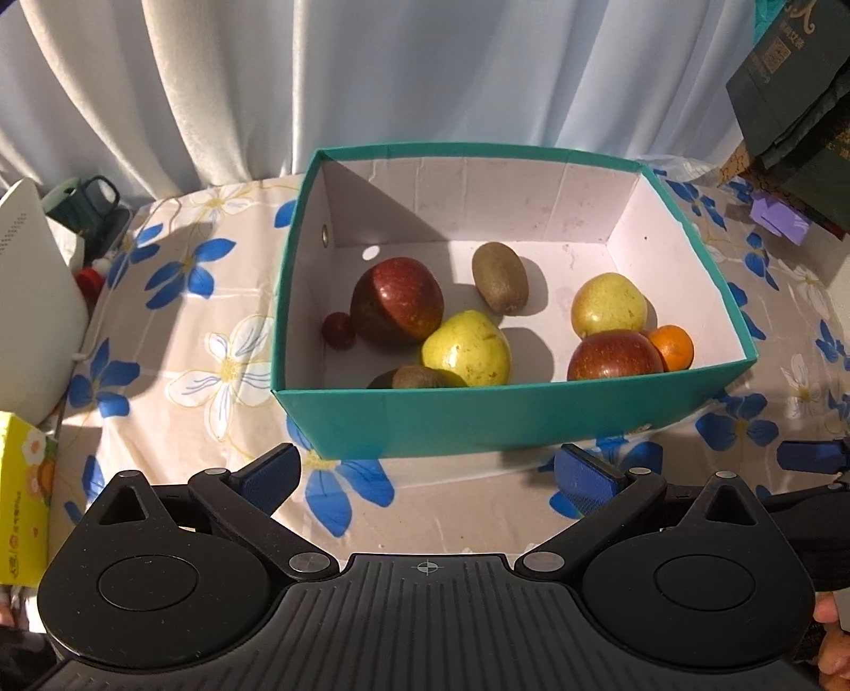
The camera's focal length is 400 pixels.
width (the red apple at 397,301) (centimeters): 6
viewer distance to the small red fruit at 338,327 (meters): 0.29
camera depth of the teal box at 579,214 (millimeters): 345
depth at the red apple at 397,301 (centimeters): 25
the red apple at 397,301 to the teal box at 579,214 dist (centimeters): 21
